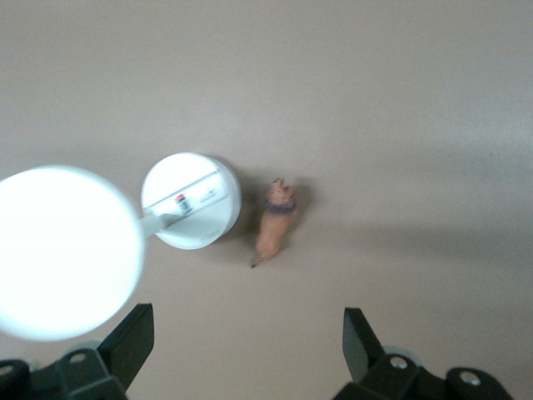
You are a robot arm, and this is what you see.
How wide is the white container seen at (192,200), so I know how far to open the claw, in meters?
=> 0.126 meters
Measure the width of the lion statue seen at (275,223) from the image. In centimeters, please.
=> 3.3 centimeters
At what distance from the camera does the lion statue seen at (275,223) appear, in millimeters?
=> 344 millimeters
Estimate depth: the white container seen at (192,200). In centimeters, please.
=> 39.6 centimeters
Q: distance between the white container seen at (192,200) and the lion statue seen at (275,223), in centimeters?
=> 11.5 centimeters
